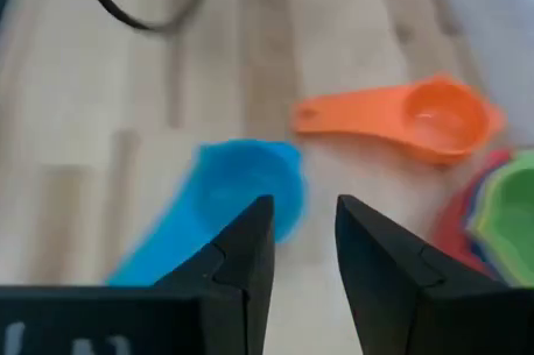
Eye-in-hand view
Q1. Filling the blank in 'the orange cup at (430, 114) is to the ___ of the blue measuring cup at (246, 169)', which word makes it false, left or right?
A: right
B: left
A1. B

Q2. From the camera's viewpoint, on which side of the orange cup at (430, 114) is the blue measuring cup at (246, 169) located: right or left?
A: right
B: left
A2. B

